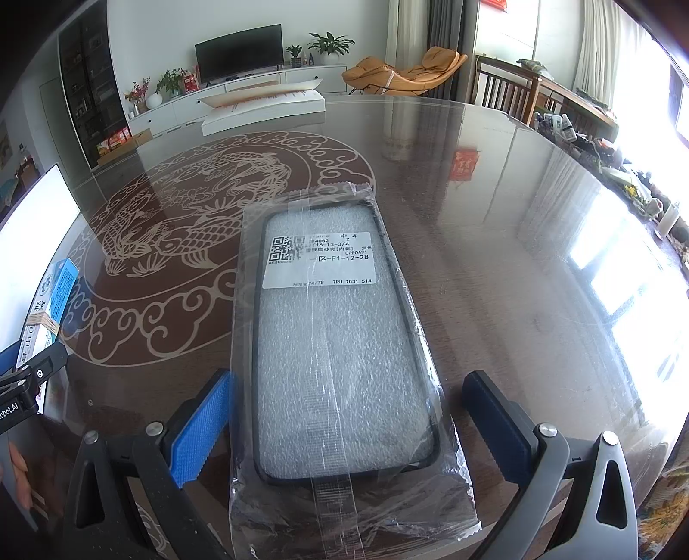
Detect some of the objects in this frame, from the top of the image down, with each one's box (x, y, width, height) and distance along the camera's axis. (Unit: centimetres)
1. orange lounge chair: [342, 47, 126, 49], 137.3 cm
2. white tv cabinet: [128, 65, 219, 70], 180.6 cm
3. white flat box: [202, 90, 123, 46], 32.2 cm
4. packaged black phone case: [230, 184, 250, 374], 8.5 cm

